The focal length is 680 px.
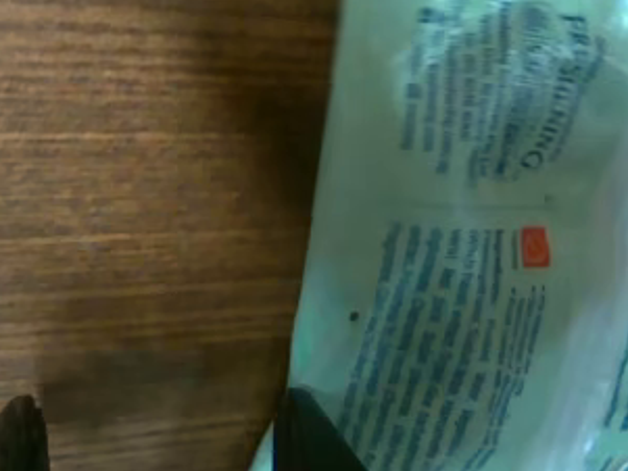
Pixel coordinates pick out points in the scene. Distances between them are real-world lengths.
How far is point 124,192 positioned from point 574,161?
0.067 metres

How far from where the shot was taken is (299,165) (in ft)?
0.340

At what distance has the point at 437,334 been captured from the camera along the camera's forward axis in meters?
0.110

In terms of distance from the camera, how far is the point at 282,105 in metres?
0.098

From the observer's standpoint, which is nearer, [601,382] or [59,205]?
[59,205]

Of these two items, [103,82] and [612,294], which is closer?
[103,82]

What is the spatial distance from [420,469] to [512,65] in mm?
65

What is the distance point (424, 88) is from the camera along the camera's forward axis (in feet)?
0.320

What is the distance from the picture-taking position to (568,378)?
0.120 metres

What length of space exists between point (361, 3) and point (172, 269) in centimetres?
4.7

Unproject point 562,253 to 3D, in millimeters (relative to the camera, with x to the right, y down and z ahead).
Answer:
(37, 2, 113)

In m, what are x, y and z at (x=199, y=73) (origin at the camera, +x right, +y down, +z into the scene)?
(-0.016, -0.022, 0.091)

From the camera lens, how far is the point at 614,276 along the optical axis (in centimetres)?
11.8

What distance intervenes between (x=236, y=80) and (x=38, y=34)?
0.028 metres

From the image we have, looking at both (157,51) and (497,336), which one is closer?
(157,51)

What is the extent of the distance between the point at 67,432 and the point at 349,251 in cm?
5.3

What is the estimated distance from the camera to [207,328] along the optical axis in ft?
0.353

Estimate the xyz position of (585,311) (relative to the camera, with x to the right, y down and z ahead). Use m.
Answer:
(0.042, 0.012, 0.117)

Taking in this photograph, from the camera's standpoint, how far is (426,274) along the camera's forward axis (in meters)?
0.107

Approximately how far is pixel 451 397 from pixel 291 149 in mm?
47

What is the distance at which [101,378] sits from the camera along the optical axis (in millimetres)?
103
